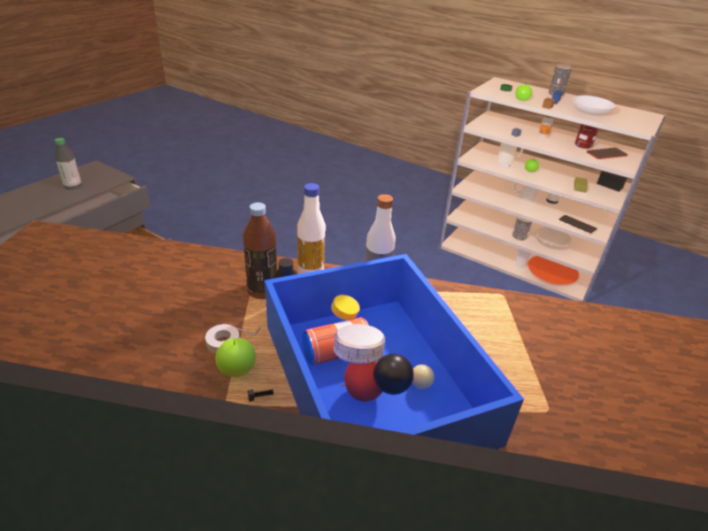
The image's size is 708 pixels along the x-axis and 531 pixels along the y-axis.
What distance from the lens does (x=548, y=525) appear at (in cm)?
38.8

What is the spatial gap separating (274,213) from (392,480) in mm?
2547

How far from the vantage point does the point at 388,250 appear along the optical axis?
3.509 feet

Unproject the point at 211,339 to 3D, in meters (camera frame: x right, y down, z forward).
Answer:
(-0.272, 0.141, 0.975)

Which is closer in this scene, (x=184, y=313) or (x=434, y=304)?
(x=434, y=304)

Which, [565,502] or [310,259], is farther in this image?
[310,259]

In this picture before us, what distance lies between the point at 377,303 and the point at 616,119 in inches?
59.10

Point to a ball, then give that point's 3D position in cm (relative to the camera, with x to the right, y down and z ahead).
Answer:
(423,377), at (12.3, 19.7, 90.2)

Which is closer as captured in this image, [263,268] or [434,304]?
[434,304]

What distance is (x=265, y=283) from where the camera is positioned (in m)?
0.961

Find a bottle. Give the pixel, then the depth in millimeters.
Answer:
(311, 233), 1081 millimeters

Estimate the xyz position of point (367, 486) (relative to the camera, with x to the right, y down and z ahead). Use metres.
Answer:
(0.011, 0.172, 0.399)

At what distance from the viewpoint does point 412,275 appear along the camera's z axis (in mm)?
1031

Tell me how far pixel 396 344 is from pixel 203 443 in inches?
25.40

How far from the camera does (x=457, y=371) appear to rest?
92.9 centimetres

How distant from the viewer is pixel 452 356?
93.5 cm

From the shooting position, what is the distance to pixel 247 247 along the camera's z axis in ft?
3.401

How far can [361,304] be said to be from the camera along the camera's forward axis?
3.570 ft

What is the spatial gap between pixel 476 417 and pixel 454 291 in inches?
17.88
